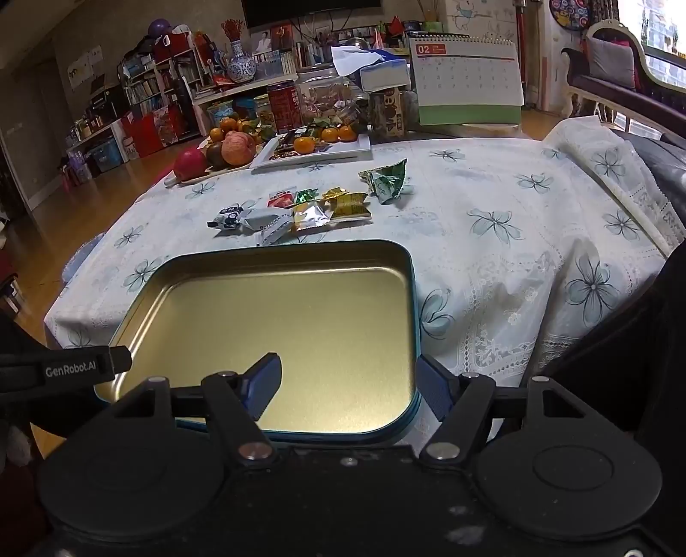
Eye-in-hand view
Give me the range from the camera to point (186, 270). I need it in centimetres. 34.7 centimetres
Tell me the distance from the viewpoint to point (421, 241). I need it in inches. 14.6 inches
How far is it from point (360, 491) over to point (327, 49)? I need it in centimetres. 308.5 centimetres
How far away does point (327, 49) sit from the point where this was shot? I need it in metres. 2.292 metres
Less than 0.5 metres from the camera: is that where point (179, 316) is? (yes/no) yes
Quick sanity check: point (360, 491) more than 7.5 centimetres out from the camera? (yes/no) no
